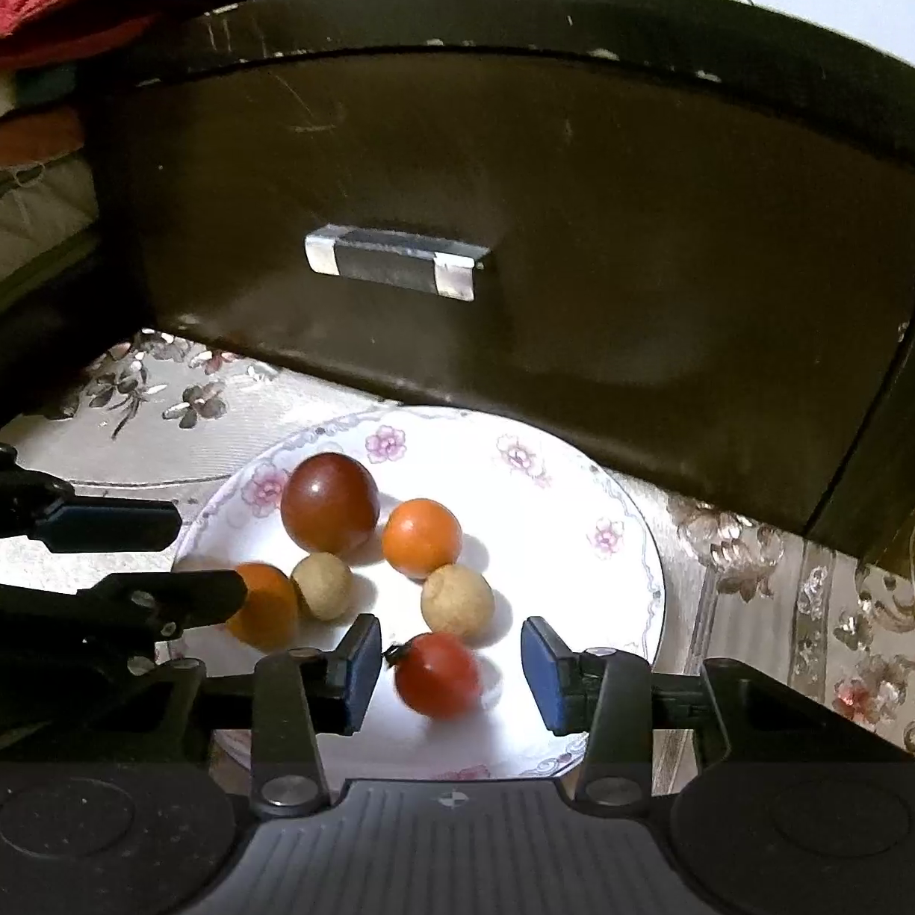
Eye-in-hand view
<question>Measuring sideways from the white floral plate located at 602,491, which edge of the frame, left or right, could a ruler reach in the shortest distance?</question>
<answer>right</answer>
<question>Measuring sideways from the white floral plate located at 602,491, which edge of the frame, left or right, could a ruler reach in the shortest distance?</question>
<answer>right</answer>
